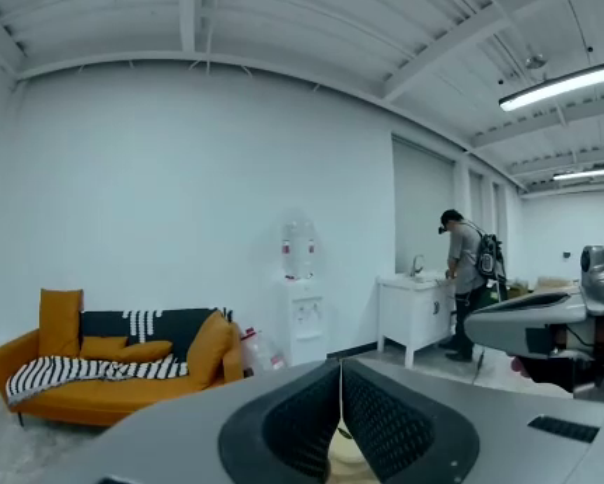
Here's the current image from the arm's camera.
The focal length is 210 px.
(1) How far is point (355, 240) from where the picture was taken?
Solution: approx. 2.08 m
(2) Camera distance of point (157, 368)?
Solution: approx. 1.09 m
(3) What's the additional depth of point (444, 285) compared with point (154, 320)?
Solution: approx. 0.39 m
(4) Of point (177, 357) and point (481, 208), which sits deeper in the scene?
Solution: point (481, 208)
(5) How far away does point (163, 330) sit from the point where this was shot?
Solution: approx. 1.42 m
